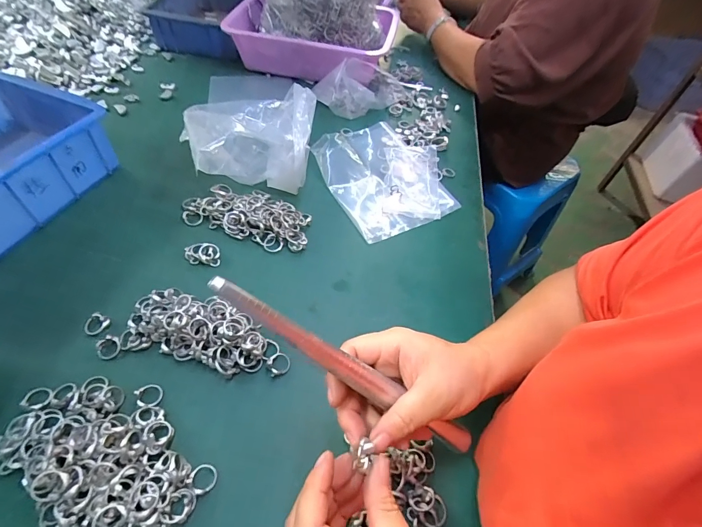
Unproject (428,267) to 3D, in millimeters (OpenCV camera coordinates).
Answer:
(96, 5, 452)

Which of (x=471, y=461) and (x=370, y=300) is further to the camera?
(x=370, y=300)

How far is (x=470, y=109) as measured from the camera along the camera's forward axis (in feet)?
2.127

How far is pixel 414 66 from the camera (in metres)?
0.732

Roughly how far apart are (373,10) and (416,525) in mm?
771

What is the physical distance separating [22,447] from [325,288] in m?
0.289

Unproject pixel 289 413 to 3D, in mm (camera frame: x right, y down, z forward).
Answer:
(-57, 139, 338)

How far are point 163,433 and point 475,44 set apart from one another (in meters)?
0.752

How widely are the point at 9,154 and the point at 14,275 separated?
236 millimetres

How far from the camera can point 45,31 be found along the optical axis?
0.636 metres

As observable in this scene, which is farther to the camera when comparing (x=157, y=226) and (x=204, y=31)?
(x=204, y=31)

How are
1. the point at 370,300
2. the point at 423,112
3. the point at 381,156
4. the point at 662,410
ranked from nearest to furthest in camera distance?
the point at 662,410 → the point at 370,300 → the point at 381,156 → the point at 423,112

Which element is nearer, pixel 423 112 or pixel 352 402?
pixel 352 402

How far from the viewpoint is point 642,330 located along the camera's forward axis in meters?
0.202

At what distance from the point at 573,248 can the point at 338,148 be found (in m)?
1.504

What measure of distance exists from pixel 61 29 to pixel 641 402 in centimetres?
95.2

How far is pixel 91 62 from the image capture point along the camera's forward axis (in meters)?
0.654

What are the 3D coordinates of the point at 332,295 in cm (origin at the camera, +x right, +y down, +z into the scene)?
(-2.0, 3.6, 41.3)

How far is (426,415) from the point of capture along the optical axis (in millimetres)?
237

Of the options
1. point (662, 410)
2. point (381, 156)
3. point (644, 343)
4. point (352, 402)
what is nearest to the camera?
point (662, 410)

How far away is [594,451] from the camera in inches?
7.83

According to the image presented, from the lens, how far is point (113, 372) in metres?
0.341

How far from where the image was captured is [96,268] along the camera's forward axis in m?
0.407
